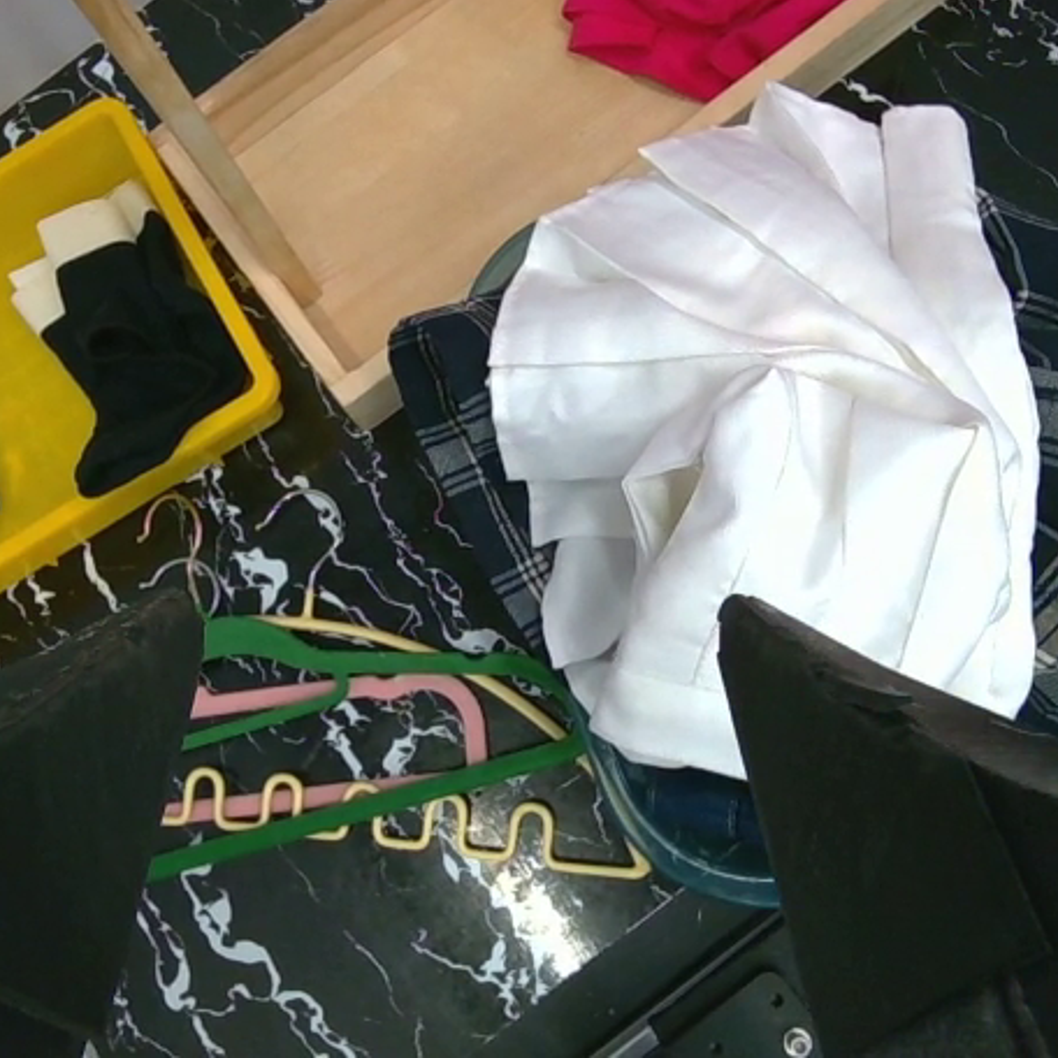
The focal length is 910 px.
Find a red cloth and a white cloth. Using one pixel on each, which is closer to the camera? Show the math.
Red cloth: pixel (685, 15), depth ~ 54.9 cm
White cloth: pixel (762, 390), depth ~ 33.5 cm
Depths: 33.5 < 54.9
Closer to the camera: white cloth
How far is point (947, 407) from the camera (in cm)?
33.7
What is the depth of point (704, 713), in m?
0.338
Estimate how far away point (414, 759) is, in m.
0.520
